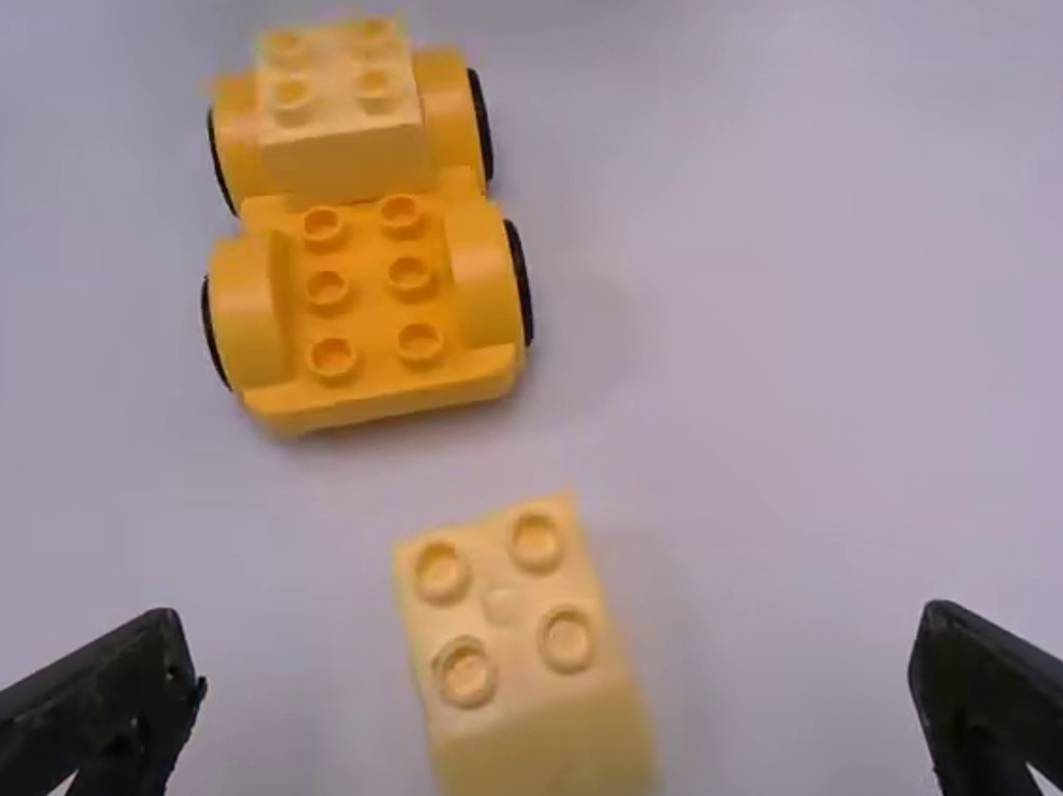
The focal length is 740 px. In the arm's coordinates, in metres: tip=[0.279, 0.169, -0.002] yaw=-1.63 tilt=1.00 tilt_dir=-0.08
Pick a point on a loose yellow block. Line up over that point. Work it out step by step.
Loose yellow block: pixel (533, 716)
Where the gripper would land: (550, 674)
Error right in the image: about -0.003 m
Error up in the image: about -0.006 m
Image right, in the arm's axes = (cos(yaw), sin(yaw)) = (cos(-1.63), sin(-1.63)) = (-0.059, -0.998)
Image up, in the arm's axes = (-sin(yaw), cos(yaw)) = (0.998, -0.059)
Move = error right * image right + error up * image up = -0.003 * (-0.059, -0.998) + (-0.006) * (0.998, -0.059) = (-0.006, 0.003) m
Target = tip + move = (0.279, 0.169) + (-0.006, 0.003) = (0.273, 0.172) m
Length of the move = sqrt((-0.006)^2 + 0.003^2) = 0.007 m
Lined up to begin with (within 0.02 m)? 0.007 < 0.02, so yes
